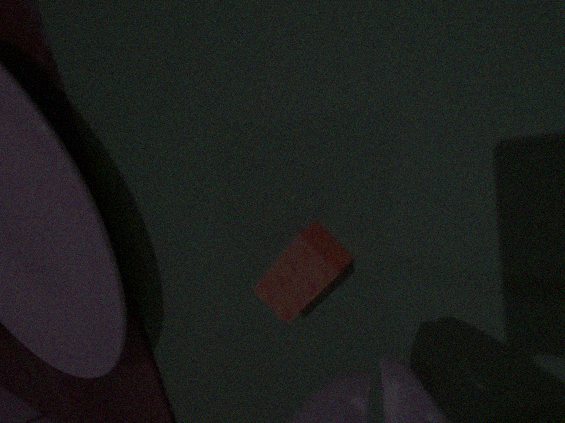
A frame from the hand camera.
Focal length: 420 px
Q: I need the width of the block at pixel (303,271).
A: 0.017 meters
